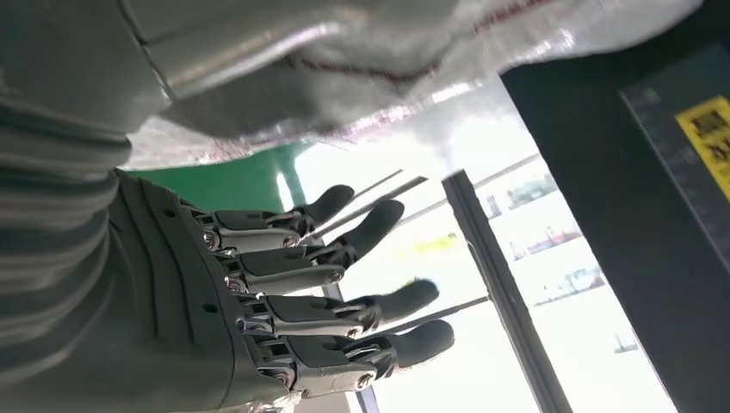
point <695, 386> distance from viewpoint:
10 in.
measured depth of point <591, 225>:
11 in.
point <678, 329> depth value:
10 in.
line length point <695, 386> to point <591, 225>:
5 in.
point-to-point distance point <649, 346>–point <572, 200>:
4 in.
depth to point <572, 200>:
11 in.
